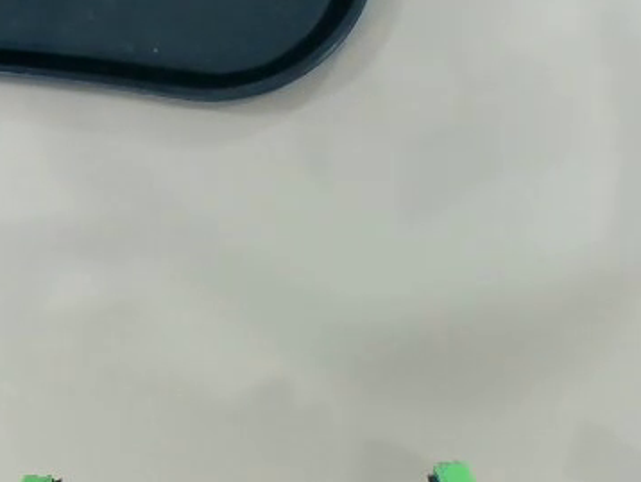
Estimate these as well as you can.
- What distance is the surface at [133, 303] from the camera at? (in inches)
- About 9.4 in.
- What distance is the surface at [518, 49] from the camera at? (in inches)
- About 9.5 in.
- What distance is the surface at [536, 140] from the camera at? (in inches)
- About 9.4 in.
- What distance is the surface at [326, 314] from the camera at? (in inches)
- About 9.3 in.
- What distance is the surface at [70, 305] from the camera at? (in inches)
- About 9.4 in.
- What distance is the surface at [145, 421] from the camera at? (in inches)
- About 9.3 in.
